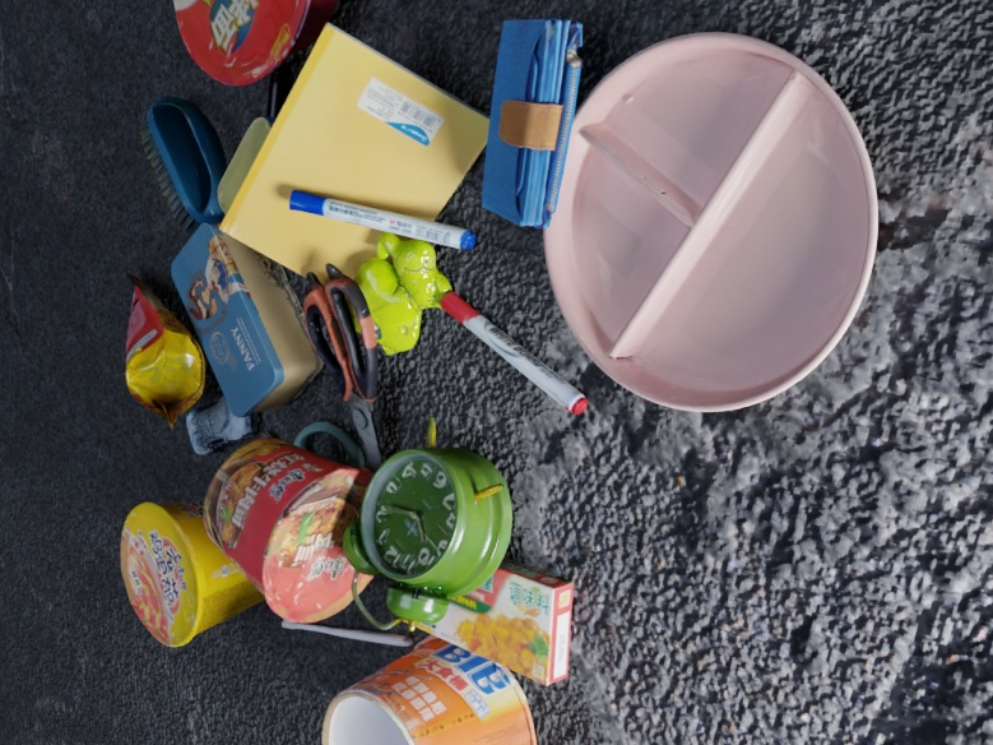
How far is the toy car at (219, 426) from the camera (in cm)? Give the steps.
Edge pixels: (190, 445), (251, 417)
Physical size across the view: about 6.5 cm
Size in pixels = sqrt((251 - 190)^2 + (445 - 417)^2) = 67 px
Focal length: about 1170 px
Depth = focal length * physical size / size in pixels = 1170 * 6.5 / 67 = 113.5 cm
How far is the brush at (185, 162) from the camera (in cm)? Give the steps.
Edge pixels: (164, 97), (213, 225)
Physical size across the view: about 12.8 cm
Size in pixels = sqrt((213 - 164)^2 + (225 - 97)^2) = 137 px
Depth = focal length * physical size / size in pixels = 1170 * 12.8 / 137 = 109.3 cm
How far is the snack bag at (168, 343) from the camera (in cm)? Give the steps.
Edge pixels: (129, 276), (175, 424)
Physical size across the view: about 15.3 cm
Size in pixels = sqrt((175 - 129)^2 + (424 - 276)^2) = 155 px
Depth = focal length * physical size / size in pixels = 1170 * 15.3 / 155 = 115.5 cm
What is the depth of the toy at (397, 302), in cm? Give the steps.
Edge pixels: (380, 236), (419, 340)
Physical size across the view: about 8.8 cm
Size in pixels = sqrt((419 - 380)^2 + (340 - 236)^2) = 111 px
Depth = focal length * physical size / size in pixels = 1170 * 8.8 / 111 = 92.8 cm
